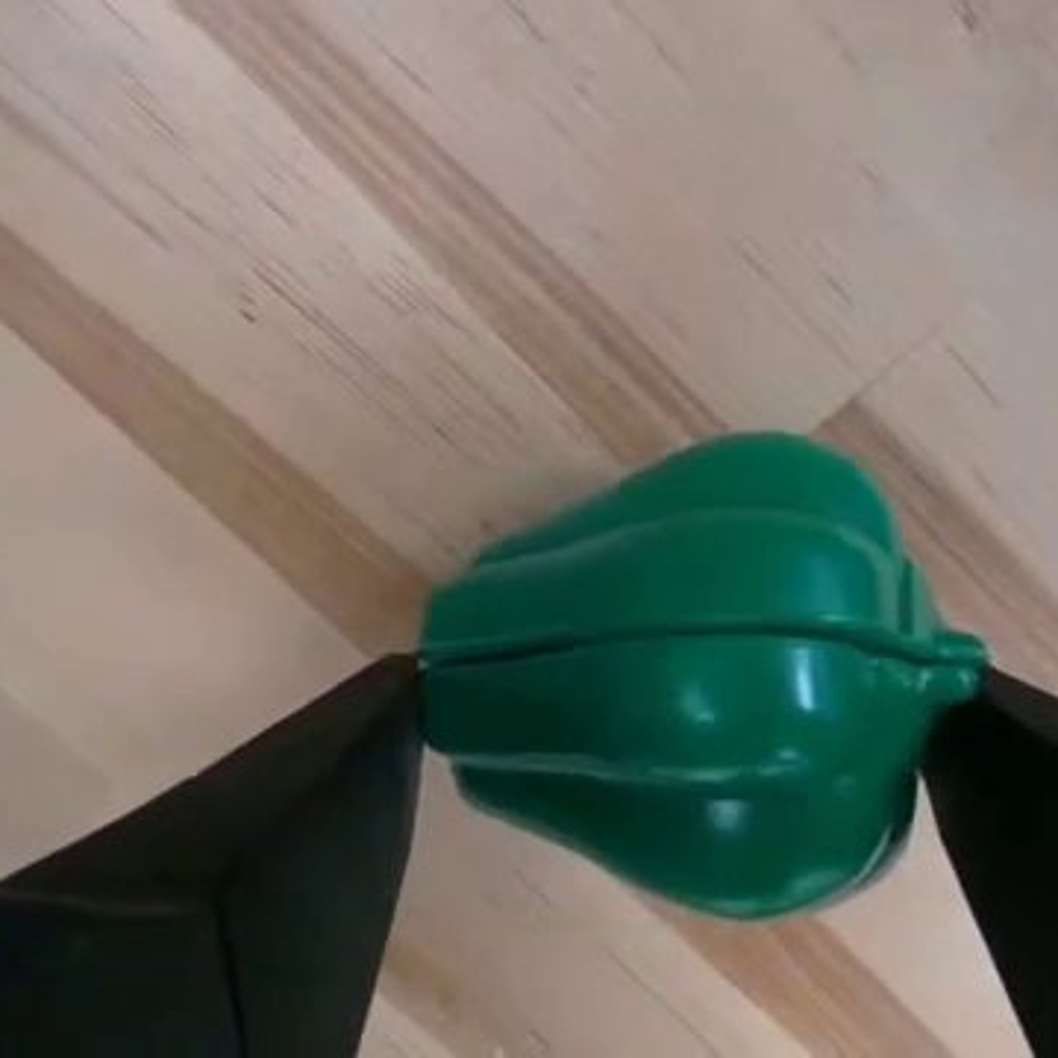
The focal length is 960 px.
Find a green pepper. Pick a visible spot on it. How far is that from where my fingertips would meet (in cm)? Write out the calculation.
Where the fingertips would meet: pixel (686, 696), depth: about 10.9 cm
Green pepper: pixel (700, 662), depth: about 8.5 cm
Forward = object depth - fingertip depth = 8.5 - 10.9 = -2.4 cm
Right of the fingertips: about -0.1 cm
Down from the fingertips: about -0.7 cm
Straight-line distance = sqrt(forward^2 + right^2 + down^2) = sqrt((-2.4)^2 + (-0.1)^2 + (-0.7)^2) = 2.5 cm
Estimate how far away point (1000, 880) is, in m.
0.087
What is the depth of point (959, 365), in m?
0.111
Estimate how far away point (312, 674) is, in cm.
13.0
